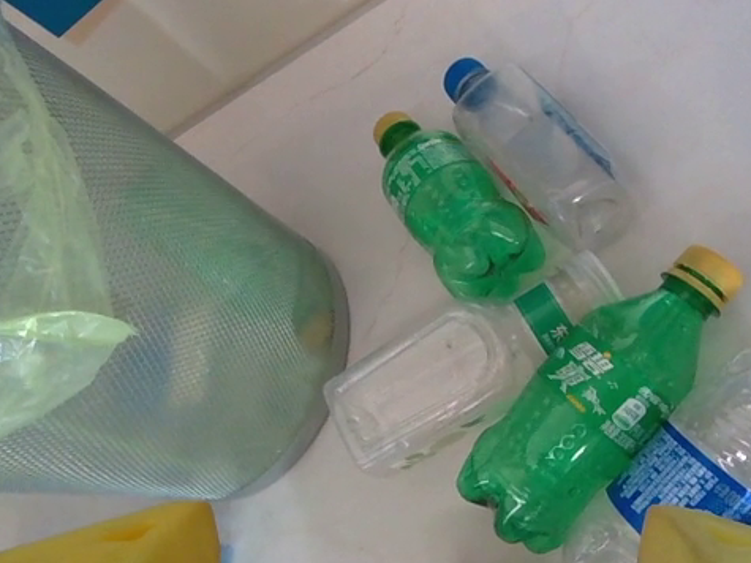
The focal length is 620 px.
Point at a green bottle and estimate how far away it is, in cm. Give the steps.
Location: (590, 399)
Edge pixels: (493, 522), (719, 255)
Size in pixels = √((719 − 493)² + (522 − 255)²) = 350 px
True size ≈ 15.8 cm
Distance = focal length × true size / size in pixels = 620 × 15.8 / 350 = 28.0 cm
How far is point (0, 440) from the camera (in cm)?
25.7
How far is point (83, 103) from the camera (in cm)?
28.6
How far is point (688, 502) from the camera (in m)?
0.239
